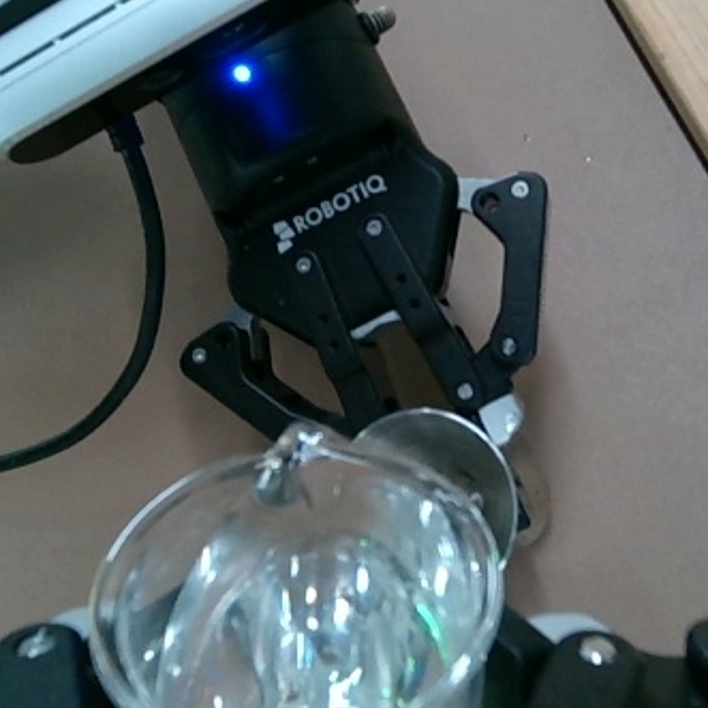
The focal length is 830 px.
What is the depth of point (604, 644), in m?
0.112
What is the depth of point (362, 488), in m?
0.139
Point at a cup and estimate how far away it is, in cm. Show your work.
Pixel: (296, 608)
Edges: (90, 599), (501, 599)
Apparent size = 501 − 90 = 411 px
True size ≈ 6.0 cm
Depth = focal length × true size / apparent size = 830 × 6.0 / 411 = 12.1 cm
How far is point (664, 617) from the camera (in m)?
0.292
